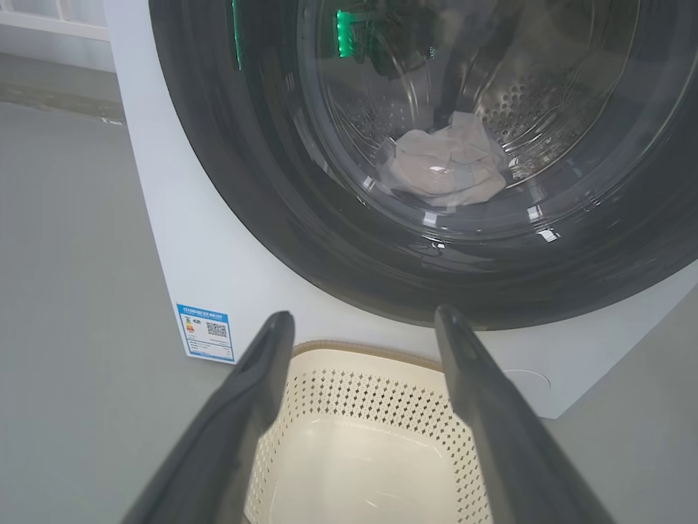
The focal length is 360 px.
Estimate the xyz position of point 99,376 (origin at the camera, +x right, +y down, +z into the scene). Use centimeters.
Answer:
(-32.7, 15.1, 48.6)

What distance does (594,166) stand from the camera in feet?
0.96

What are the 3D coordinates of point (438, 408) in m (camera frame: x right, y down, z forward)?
(0.116, 0.189, 0.452)

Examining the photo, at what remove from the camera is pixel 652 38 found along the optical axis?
22.2 centimetres

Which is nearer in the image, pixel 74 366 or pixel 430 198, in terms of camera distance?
pixel 430 198

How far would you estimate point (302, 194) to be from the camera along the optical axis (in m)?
0.30

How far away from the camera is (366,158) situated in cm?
34.9

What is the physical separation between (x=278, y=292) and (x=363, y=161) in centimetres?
17.1

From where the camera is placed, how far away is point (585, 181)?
0.30 metres

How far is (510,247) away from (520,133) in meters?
0.11

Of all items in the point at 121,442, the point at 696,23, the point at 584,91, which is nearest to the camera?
the point at 696,23

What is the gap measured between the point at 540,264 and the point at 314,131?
0.752 feet

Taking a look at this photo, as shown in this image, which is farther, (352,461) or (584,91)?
(352,461)

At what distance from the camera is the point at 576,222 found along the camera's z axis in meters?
0.30

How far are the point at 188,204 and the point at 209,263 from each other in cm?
6.9

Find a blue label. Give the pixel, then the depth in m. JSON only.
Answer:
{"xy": [206, 332], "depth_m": 0.464}

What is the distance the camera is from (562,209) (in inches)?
12.15

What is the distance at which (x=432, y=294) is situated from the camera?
33.1 centimetres
